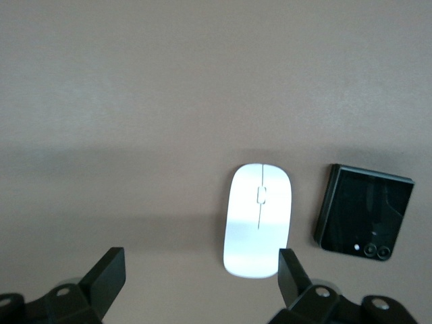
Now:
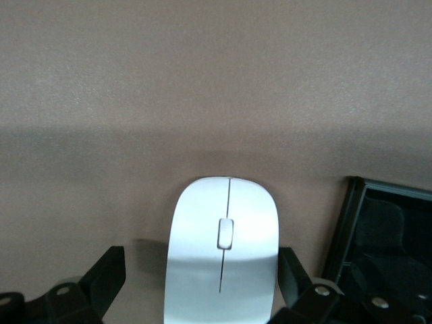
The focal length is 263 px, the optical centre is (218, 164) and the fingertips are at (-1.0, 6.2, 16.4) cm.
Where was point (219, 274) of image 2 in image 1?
[258, 218]
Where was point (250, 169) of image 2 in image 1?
[273, 159]
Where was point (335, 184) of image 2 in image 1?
[323, 168]
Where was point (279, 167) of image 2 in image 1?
[290, 158]
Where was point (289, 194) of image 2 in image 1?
[296, 174]
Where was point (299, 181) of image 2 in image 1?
[302, 166]
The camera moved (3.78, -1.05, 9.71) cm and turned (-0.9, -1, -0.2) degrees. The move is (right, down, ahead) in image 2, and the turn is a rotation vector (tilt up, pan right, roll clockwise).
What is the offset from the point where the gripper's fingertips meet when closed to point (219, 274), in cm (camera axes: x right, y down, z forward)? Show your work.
Same point in image 1: (258, 218)
Lens distortion: small
Corrected for the turn = (258, 218) rotated by (0.9, 1, 0.2) degrees = (262, 214)
Disparity in y = 214 - 274 = -60 px
Pixels from centre = 214 - 164 = 50 px
Depth = (focal length * move down - pixels from centre * move ahead) / disparity = (263 * (-1.05) - 50 * 9.71) / (-60) = (-276.15 - 485.5) / (-60) = -761.65 / (-60) = 12.7 cm
Right of the camera = (x - centre x) * depth / focal length = (219 - 218) * 12.7 / 263 = 0.0 cm
Down from the camera = (y - centre y) * depth / focal length = (274 - 164) * 12.7 / 263 = 5.3 cm
From the fingertips = (right, down, depth) - fingertips = (0.0, 5.3, 12.7) - (-1.0, 6.2, 16.4) = (1.0, -0.9, -3.7) cm
Would closing now pinch that exact spot? maybe
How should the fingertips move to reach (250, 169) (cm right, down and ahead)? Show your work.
Same point in image 1: (273, 159)
Lens distortion: small
Corrected for the turn = (273, 159) rotated by (0.9, 1, 0.2) degrees = (278, 155)
Disparity in x = 278 - 250 = 28 px
Pixels from centre = 278 - 218 = 60 px
Depth = (focal length * move right - pixels from centre * move ahead) / disparity = (263 * 3.78 - 60 * 9.71) / 28 = (994.14 - 582.6) / 28 = 411.54 / 28 = 14.7 cm
Right of the camera = (x - centre x) * depth / focal length = (250 - 218) * 14.7 / 263 = 1.8 cm
Down from the camera = (y - centre y) * depth / focal length = (169 - 164) * 14.7 / 263 = 0.3 cm
From the fingertips = (right, down, depth) - fingertips = (1.8, 0.3, 14.7) - (-1.0, 6.2, 16.4) = (2.8, -5.9, -1.7) cm
Would closing now pinch that exact spot? no
